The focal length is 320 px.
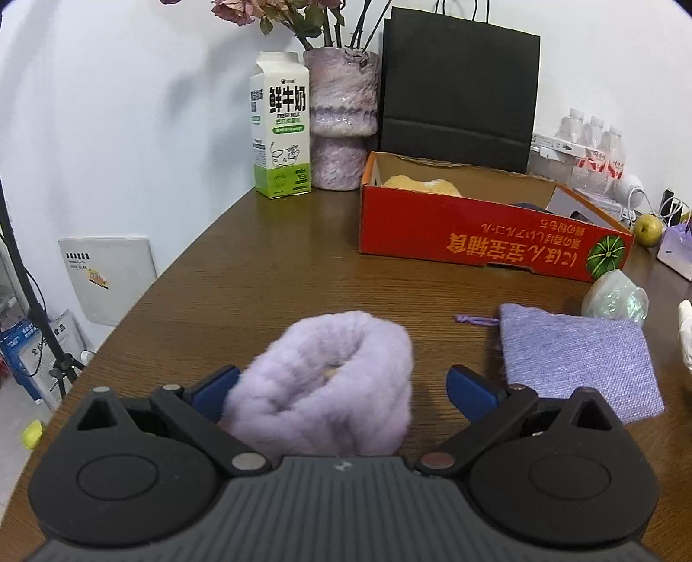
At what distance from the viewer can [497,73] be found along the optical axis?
0.383 m

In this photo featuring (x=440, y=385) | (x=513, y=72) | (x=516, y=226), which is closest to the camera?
(x=440, y=385)

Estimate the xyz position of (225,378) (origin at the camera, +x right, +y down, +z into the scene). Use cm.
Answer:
(-4.7, 3.5, 11.7)

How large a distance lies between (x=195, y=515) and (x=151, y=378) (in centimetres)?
16.9

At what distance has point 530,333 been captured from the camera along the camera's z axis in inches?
7.09

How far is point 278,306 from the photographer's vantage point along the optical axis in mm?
247

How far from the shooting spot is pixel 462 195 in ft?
1.592

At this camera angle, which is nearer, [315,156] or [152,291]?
[152,291]

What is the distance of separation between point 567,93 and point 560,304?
533 mm

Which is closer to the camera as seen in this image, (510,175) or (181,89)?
(510,175)

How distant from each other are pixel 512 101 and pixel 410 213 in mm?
328

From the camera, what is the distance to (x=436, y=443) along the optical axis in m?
0.150

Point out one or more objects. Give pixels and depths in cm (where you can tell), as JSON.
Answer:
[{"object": "fluffy lilac band", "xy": [325, 385]}, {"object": "wooden table", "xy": [277, 277], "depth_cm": 28.2}]

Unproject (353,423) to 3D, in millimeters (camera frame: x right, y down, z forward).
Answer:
(3, 48, 107)

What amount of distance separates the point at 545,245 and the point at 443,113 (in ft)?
0.920

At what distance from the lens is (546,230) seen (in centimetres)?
27.5

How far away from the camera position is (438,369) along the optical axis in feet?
0.639

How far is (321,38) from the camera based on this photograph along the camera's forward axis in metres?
0.424
